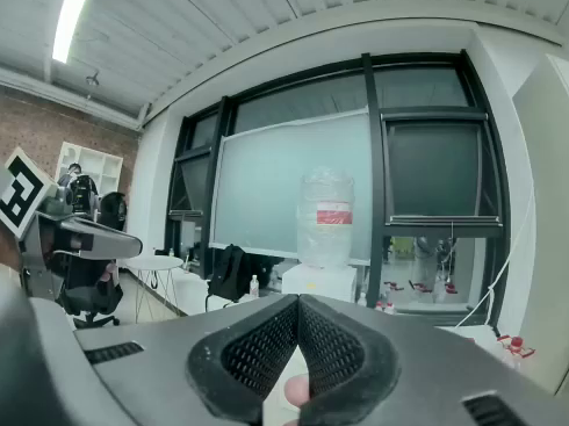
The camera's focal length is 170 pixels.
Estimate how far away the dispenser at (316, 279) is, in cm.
70.7
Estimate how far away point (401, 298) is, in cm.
114.3
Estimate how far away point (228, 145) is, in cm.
189.4
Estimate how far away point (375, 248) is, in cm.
109.8
